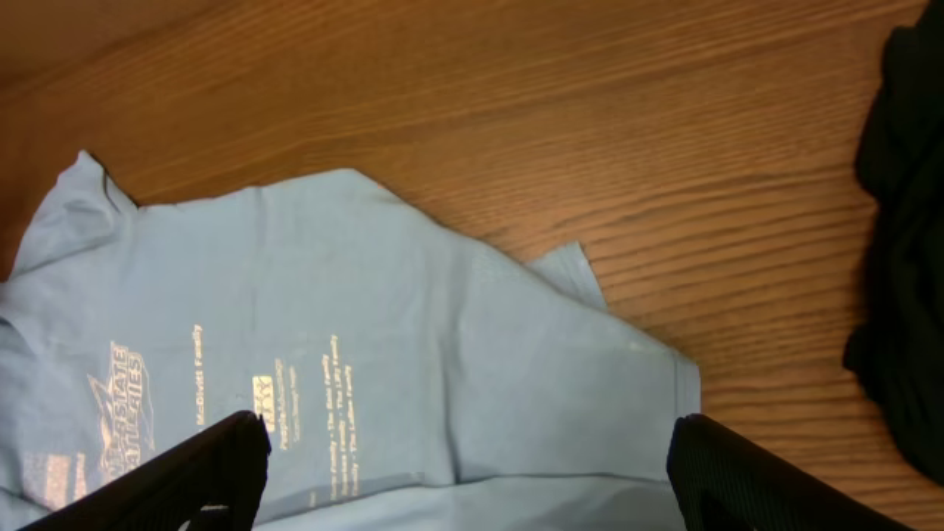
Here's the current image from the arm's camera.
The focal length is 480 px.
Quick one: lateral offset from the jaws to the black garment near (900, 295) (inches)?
8.4 inches right.

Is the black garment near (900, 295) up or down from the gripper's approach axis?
Down.

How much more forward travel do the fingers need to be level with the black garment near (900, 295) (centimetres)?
About 13.6 centimetres.

